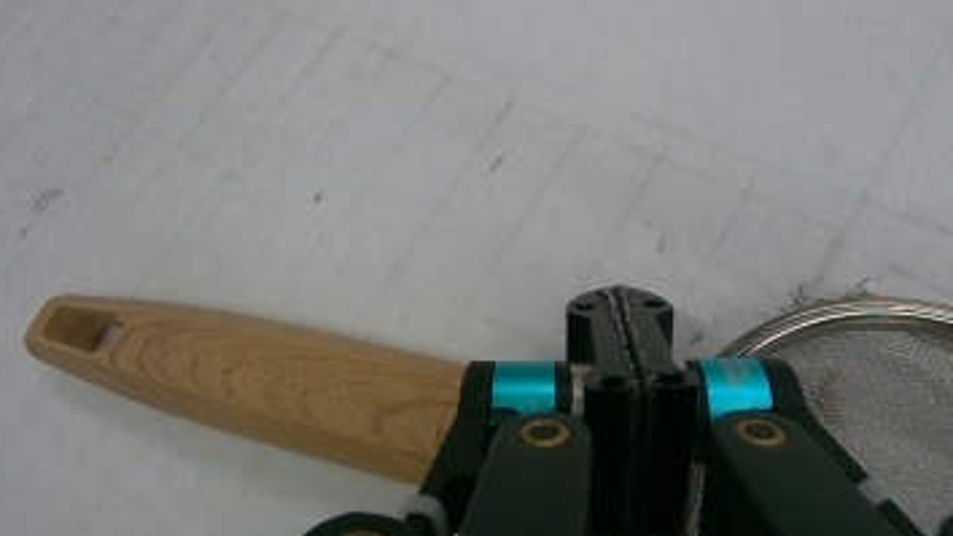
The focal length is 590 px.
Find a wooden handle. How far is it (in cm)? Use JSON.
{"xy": [343, 399], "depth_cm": 11.1}
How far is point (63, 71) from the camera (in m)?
0.175
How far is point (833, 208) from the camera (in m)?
0.113
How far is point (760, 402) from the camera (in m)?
0.076
